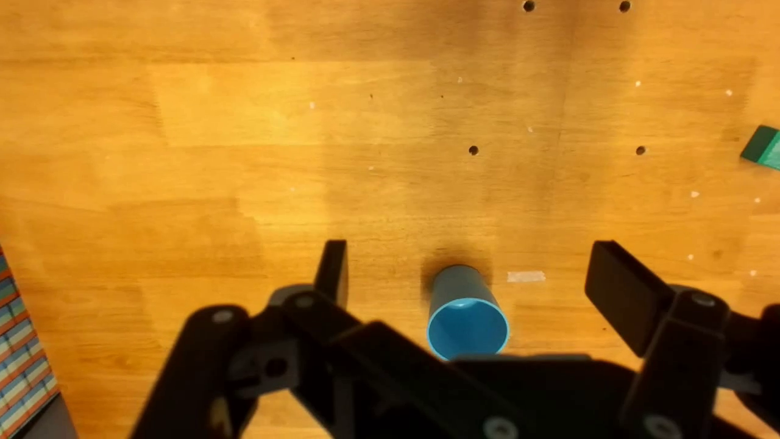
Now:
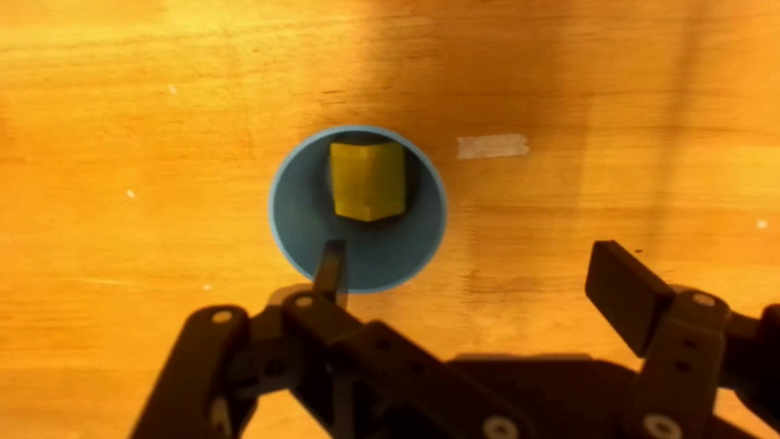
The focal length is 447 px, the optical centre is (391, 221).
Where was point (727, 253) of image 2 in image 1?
hidden
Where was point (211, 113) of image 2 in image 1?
[374, 256]
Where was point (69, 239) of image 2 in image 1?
hidden
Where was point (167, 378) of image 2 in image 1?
on the gripper
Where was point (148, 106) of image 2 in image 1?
hidden
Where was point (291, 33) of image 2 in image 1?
[422, 221]
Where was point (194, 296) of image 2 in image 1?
hidden
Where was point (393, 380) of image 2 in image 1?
on the gripper
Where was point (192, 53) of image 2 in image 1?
[367, 228]
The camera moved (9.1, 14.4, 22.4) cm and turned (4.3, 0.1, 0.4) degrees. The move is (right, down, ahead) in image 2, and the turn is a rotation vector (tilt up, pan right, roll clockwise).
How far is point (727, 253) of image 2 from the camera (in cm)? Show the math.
Same point in image 1: hidden, so can't triangulate
Estimated depth ≈ 28.7 cm
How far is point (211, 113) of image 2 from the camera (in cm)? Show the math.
Same point in image 1: (374, 256)
Lens distortion: small
With the camera's turn undone = (374, 256) rotated by (-4.3, -0.1, -0.4) degrees = (373, 290)
Parallax in y = 290 - 113 = 177 px
Pixels from centre = 290 - 221 = 69 px
Depth = (focal length * move down - pixels from centre * move ahead) / parallax = (447 * 14.4 - 69 * 22.4) / 177 = (6436.8 - 1545.6) / 177 = 4891.2 / 177 = 27.6 cm
